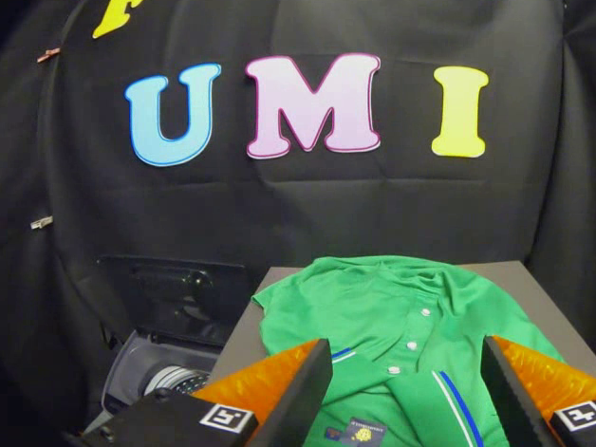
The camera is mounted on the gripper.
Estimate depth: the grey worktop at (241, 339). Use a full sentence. The camera is separated from the grey worktop at (241, 339) by 346 mm.
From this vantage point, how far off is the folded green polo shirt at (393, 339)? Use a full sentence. In this image, the depth of the folded green polo shirt at (393, 339) is roughly 295 mm.
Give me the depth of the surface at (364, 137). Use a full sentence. Judging by eye, the surface at (364, 137) is 789 mm from the camera.
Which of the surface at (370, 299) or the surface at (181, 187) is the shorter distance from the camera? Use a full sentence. Of the surface at (181, 187) and the surface at (370, 299), the one nearer the lens is the surface at (370, 299).
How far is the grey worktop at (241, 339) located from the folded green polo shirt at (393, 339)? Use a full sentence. Measured point to point, the grey worktop at (241, 339) and the folded green polo shirt at (393, 339) are 176 mm apart.
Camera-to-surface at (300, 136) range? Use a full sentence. The camera is separated from the surface at (300, 136) by 806 mm.
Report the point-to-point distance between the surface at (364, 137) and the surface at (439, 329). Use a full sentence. The actual distance between the surface at (364, 137) and the surface at (439, 329) is close to 637 mm.
